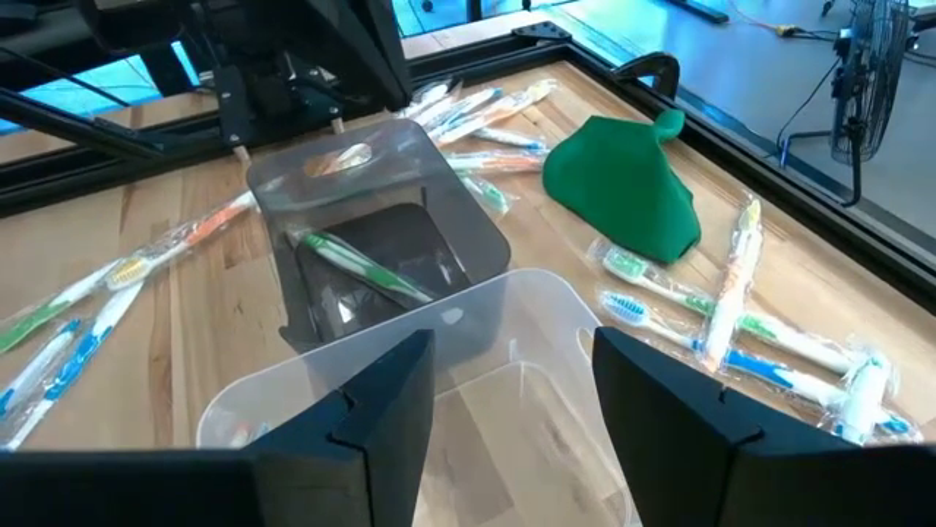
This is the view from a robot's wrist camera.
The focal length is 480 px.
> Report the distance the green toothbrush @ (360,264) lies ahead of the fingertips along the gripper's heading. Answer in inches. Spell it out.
ten inches
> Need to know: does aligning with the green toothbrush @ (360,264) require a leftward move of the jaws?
yep
